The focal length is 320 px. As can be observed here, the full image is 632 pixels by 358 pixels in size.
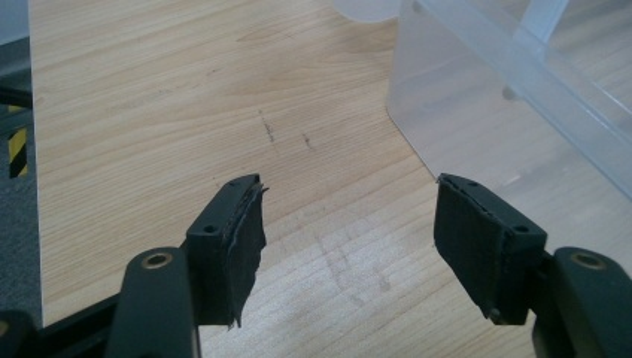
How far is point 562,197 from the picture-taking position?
12.1 cm

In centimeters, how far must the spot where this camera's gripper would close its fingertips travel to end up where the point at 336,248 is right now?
7.2

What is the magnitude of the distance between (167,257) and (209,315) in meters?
0.02

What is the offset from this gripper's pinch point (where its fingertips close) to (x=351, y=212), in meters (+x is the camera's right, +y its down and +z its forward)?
(0.010, 0.012, 0.075)

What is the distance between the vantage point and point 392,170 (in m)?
0.20

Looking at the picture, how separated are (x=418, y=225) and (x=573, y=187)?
7.9 cm

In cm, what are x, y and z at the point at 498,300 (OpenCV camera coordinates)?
(4.2, 2.8, 7.3)

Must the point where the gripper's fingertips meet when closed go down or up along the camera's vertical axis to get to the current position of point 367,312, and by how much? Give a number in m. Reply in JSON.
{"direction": "down", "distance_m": 0.060}

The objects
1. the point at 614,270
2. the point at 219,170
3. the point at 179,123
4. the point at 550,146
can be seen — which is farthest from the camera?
the point at 179,123

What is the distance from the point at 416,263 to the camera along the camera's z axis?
6.78 inches

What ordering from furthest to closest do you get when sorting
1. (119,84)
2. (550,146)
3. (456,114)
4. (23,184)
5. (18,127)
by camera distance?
(18,127), (23,184), (119,84), (456,114), (550,146)

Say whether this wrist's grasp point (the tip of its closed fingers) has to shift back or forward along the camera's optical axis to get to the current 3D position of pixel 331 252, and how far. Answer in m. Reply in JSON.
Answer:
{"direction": "forward", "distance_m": 0.064}

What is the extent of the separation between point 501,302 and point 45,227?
237 mm

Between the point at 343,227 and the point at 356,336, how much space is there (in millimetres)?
56

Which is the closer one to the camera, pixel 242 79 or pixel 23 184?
pixel 242 79

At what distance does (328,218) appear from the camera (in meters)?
0.19

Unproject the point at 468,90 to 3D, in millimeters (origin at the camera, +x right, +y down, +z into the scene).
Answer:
(67, -39, 142)

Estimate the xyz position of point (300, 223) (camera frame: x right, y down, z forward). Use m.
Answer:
(-0.009, 0.026, 0.187)

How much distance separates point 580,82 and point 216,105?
20.6cm

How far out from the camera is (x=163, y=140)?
22.0cm

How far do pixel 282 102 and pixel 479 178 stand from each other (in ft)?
0.45

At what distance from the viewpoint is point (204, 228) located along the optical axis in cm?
7.1

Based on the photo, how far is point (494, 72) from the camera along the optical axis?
4.89 inches

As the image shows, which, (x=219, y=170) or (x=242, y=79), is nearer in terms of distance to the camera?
(x=219, y=170)

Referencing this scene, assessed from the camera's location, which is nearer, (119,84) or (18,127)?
(119,84)

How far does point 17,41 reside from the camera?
1.13 meters

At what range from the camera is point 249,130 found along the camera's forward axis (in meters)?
0.22
